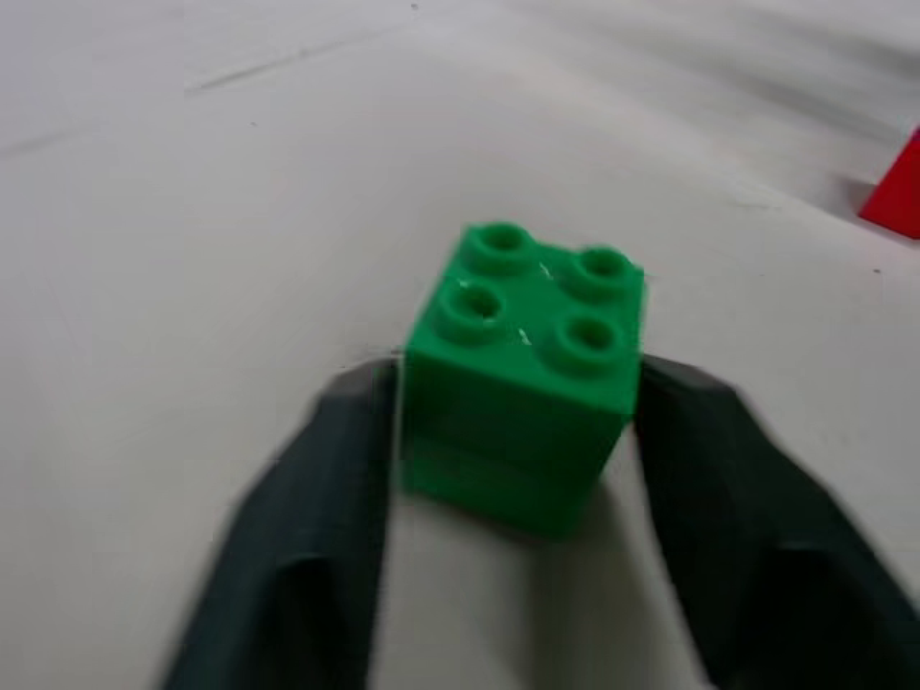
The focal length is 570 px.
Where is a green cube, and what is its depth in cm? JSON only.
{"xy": [525, 352], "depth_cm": 8.4}
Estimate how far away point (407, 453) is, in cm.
9.9
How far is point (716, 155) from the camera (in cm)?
20.0
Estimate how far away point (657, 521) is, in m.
0.088
